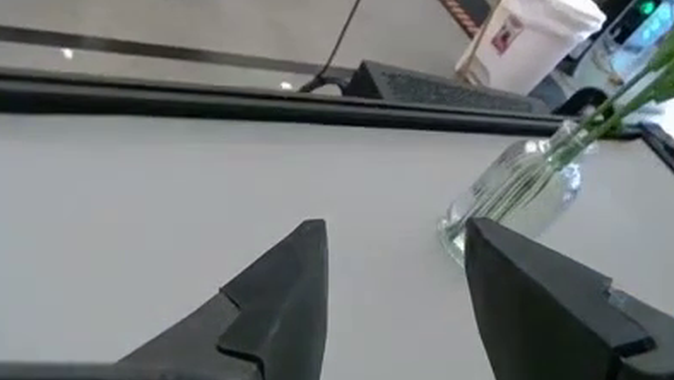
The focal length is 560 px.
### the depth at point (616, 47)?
441 centimetres

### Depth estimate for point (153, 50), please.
179 centimetres

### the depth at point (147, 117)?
37 centimetres

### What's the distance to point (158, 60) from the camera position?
177 centimetres

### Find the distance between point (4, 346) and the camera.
24 centimetres

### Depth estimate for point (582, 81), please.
357 centimetres

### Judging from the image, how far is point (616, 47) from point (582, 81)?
116 centimetres

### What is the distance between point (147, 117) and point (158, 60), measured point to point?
152 centimetres

